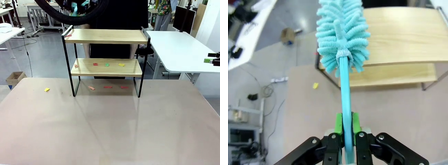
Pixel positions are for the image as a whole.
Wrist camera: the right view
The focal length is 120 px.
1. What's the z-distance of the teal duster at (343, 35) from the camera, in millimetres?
127 millimetres
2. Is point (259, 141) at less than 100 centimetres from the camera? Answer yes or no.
no
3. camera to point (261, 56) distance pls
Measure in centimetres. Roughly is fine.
231 centimetres
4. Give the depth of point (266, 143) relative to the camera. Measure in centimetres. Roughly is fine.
168 centimetres
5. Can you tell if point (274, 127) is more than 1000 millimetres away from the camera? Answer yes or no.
yes
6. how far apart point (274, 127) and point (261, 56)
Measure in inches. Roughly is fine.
61 inches
